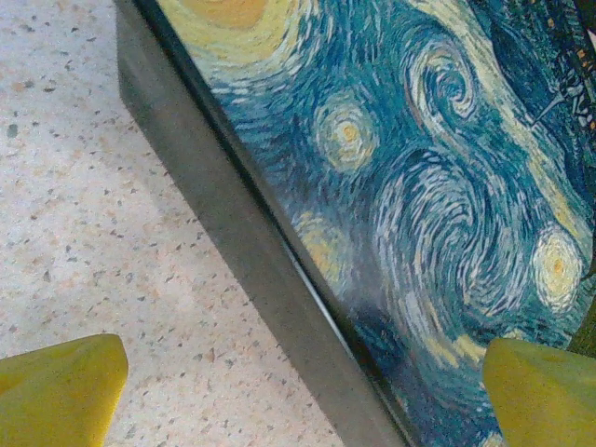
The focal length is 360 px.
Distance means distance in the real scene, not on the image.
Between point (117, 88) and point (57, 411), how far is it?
13.0 centimetres

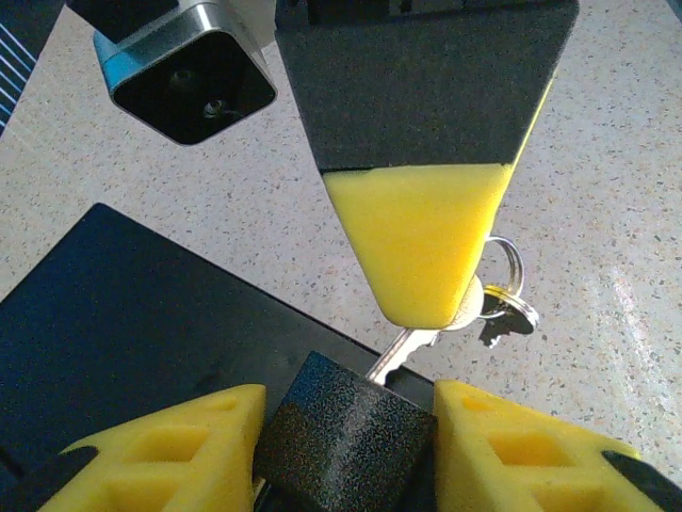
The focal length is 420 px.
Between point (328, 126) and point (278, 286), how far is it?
24.3 centimetres

